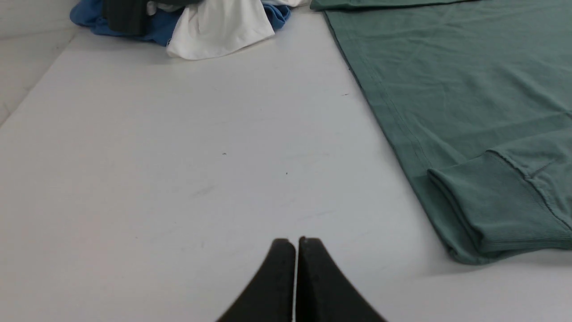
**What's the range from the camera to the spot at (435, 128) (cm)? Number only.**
35.9

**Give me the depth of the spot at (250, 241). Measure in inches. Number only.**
11.3

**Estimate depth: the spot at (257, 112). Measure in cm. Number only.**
41.5

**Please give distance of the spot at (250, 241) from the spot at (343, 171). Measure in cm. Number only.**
9.7

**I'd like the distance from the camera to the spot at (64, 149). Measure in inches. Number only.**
16.0

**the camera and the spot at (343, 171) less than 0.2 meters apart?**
No

